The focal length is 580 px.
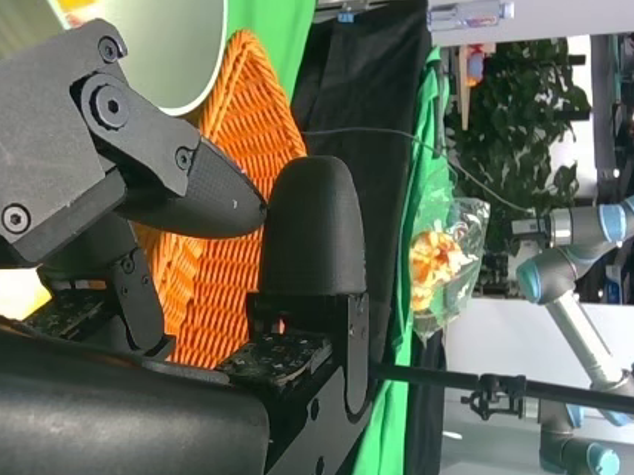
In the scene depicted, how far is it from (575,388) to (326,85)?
0.740 meters

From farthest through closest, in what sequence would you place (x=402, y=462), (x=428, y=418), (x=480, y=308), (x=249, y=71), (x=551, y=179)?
(x=551, y=179)
(x=480, y=308)
(x=428, y=418)
(x=402, y=462)
(x=249, y=71)

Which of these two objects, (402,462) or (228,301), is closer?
(228,301)

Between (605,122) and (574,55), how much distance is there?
58.91 inches

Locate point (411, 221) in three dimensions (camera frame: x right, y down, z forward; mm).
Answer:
(169, -28, 1065)

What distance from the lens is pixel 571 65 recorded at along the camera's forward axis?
15.010ft

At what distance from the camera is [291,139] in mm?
526

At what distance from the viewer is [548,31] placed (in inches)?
109.61

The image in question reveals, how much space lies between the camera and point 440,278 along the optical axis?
105.6cm

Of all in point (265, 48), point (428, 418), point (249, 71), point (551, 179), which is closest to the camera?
point (249, 71)

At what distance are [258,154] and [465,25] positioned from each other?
0.938 m

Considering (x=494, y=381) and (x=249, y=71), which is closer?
(x=249, y=71)

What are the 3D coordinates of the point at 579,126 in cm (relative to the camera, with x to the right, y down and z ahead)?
(212.0, -89.3, 483.8)

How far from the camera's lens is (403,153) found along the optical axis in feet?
3.557

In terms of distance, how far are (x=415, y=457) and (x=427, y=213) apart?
47.7 cm

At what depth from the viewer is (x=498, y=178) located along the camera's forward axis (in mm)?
4465

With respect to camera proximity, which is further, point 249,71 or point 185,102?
point 249,71

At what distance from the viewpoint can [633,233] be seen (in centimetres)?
120.7

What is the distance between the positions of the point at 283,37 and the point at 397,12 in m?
0.635

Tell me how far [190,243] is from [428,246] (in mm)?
653

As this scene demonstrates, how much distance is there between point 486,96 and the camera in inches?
181.52

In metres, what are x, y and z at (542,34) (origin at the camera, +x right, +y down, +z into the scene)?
(1.050, -0.945, 2.804)

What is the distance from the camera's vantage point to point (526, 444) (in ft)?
5.018
